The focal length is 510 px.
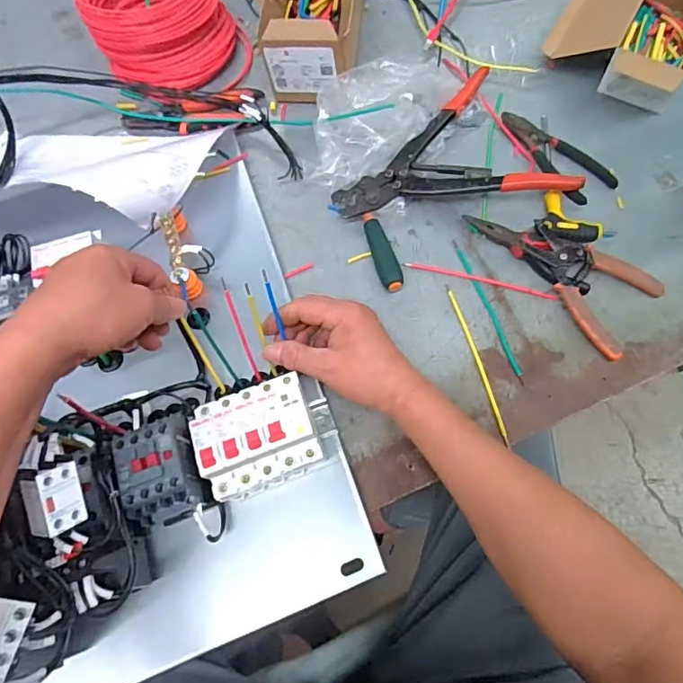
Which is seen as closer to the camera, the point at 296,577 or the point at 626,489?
the point at 296,577

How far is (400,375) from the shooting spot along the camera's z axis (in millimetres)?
434

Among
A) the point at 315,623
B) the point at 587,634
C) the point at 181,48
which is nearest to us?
the point at 587,634

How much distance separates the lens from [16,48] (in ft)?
2.29

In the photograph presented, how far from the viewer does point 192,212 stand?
58.1cm

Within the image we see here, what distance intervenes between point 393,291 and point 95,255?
0.27 m

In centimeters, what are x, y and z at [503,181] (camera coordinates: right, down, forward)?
(17.8, -17.5, 52.7)

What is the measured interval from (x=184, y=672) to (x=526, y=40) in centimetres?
86.0

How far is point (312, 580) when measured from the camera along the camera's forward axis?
44.1cm

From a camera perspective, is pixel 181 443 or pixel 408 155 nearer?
pixel 181 443

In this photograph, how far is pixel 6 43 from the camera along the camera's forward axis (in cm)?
70.0

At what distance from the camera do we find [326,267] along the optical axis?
0.55m

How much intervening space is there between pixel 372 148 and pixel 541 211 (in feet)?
0.66

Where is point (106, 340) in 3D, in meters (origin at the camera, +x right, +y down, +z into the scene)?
(-0.153, -0.003, 0.350)

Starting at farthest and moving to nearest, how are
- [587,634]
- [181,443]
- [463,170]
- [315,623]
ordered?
1. [315,623]
2. [463,170]
3. [181,443]
4. [587,634]

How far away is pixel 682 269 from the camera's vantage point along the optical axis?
0.51 m

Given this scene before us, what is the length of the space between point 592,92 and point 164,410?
0.62m

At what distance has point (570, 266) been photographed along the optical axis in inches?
19.54

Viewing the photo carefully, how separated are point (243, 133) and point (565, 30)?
17.31 inches

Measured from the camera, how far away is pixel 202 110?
63.0 centimetres

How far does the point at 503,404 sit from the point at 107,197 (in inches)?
16.46

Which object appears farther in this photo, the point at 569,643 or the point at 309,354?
the point at 309,354

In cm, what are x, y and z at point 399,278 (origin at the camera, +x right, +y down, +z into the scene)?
(6.0, -6.6, 51.0)
